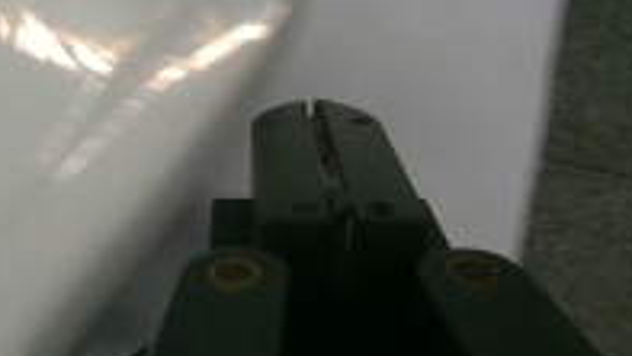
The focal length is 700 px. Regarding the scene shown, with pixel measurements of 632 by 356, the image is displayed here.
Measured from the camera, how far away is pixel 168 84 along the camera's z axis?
15.4cm

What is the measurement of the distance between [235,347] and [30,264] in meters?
0.105

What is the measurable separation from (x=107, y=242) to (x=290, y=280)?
3.42 inches

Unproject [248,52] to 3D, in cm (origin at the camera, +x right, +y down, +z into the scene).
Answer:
(-1.5, -2.8, 15.5)

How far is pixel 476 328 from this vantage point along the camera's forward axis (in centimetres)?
6.5

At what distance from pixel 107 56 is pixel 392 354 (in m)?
0.104

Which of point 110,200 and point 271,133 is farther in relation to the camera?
point 110,200

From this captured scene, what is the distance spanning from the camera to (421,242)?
0.080 m

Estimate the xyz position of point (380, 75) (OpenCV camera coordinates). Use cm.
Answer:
(1.4, -2.4, 16.1)

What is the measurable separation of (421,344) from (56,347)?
0.103 meters

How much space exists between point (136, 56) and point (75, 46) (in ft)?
0.048

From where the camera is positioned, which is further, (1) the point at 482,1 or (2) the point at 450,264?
(1) the point at 482,1

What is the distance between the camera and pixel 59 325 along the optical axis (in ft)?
0.483

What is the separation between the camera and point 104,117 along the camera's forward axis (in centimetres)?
15.3

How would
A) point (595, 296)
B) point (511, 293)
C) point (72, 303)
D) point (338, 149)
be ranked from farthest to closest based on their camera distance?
point (595, 296) > point (72, 303) > point (338, 149) > point (511, 293)

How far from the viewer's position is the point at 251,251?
0.253 feet

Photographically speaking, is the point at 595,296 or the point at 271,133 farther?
the point at 595,296

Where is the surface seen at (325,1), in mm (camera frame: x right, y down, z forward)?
(2, -41, 161)

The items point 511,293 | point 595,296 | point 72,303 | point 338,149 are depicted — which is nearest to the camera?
point 511,293

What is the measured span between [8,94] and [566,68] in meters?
0.801

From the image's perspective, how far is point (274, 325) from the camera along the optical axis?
66 mm

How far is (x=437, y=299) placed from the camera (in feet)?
0.228

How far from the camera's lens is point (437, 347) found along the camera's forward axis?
0.068 metres
